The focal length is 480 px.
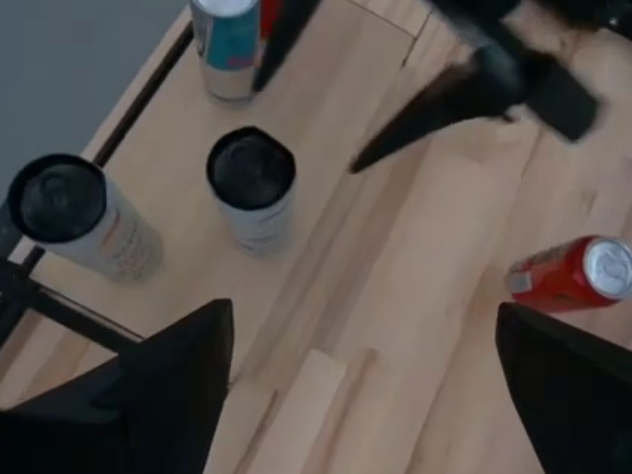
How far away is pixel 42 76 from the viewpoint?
1.359m

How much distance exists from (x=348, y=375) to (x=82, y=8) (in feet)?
4.720

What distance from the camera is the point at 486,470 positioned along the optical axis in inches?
18.26

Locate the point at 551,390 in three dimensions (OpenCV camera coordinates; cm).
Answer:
(4.4, 2.8, 8.6)

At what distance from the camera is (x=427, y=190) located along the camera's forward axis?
52.8cm

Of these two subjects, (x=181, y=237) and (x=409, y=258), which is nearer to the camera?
(x=181, y=237)

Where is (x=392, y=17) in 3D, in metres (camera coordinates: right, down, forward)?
(0.093, -0.266, 0.578)

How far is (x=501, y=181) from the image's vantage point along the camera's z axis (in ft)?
1.779

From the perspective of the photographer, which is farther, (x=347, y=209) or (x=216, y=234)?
(x=347, y=209)

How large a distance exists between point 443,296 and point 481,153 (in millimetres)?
177

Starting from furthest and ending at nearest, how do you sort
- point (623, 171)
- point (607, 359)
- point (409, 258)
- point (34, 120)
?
point (34, 120), point (623, 171), point (409, 258), point (607, 359)

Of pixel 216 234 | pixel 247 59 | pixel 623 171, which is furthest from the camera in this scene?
pixel 623 171

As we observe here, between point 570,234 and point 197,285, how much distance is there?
0.414m

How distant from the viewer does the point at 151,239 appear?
15.39 inches

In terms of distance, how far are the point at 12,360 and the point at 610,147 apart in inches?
26.98

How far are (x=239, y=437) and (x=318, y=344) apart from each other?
0.113 meters

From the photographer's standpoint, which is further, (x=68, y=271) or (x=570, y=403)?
(x=68, y=271)

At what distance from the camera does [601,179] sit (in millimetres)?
560

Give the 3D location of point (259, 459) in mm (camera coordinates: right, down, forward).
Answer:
(-52, 207, 441)

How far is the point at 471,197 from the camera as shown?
0.533 meters

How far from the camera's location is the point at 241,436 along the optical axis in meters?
0.444

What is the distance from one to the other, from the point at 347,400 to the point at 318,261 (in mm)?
140

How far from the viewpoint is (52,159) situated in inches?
11.22
